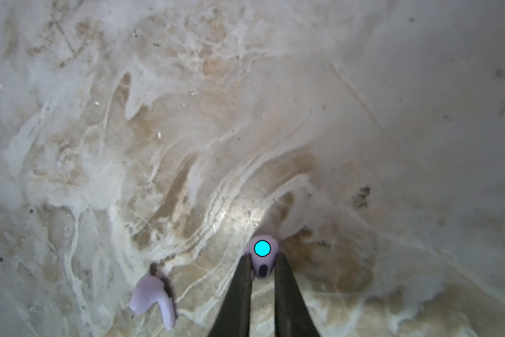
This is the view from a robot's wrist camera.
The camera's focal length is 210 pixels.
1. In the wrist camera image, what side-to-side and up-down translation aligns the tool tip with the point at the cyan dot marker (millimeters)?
0 to the right and 6 up
